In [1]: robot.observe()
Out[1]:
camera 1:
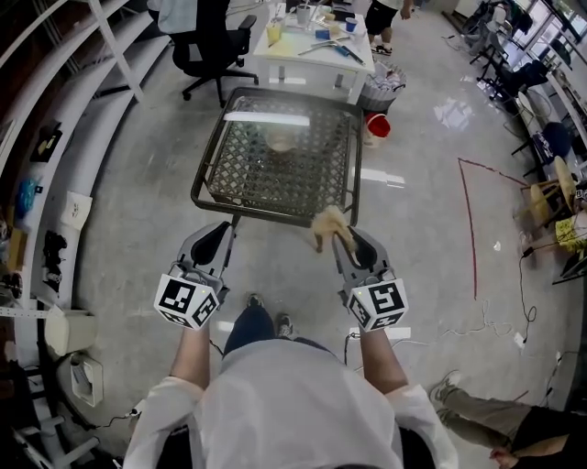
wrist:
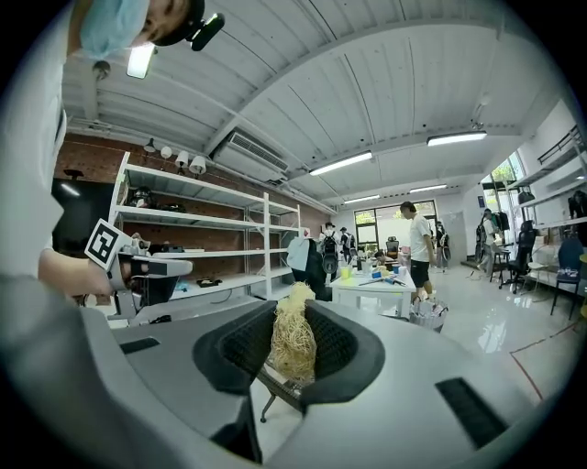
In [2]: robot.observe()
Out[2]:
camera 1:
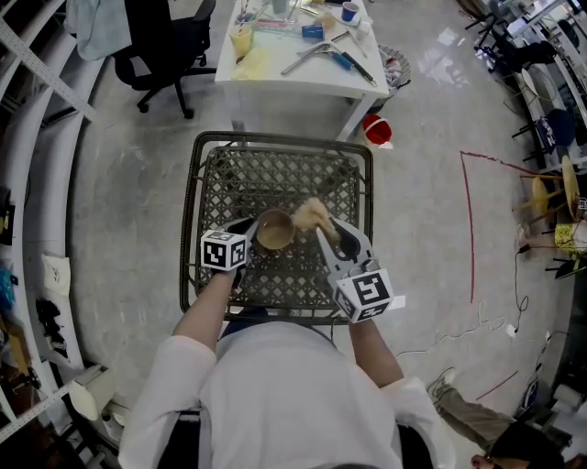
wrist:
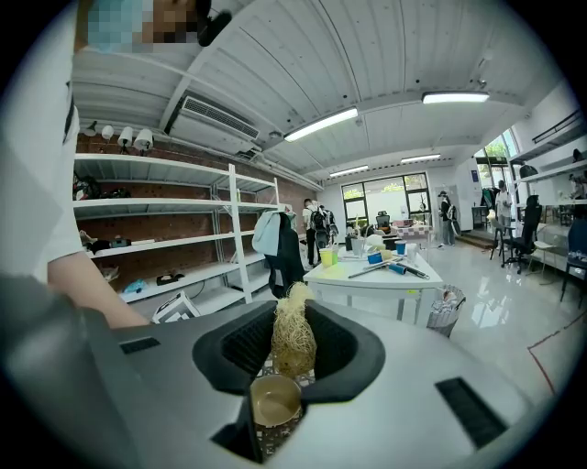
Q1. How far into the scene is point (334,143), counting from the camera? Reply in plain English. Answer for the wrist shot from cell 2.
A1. Point (334,143) appears at a camera distance of 2.94 m.

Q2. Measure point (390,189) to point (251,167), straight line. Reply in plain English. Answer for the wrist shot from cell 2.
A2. distance from point (390,189) to point (251,167) is roughly 4.65 m

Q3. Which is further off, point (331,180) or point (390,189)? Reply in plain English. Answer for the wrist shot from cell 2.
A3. Between point (390,189) and point (331,180), the one that lies farther from the camera is point (331,180).

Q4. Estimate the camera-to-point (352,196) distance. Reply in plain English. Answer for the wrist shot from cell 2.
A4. Along the camera's viewing axis, point (352,196) is 4.98 m out.

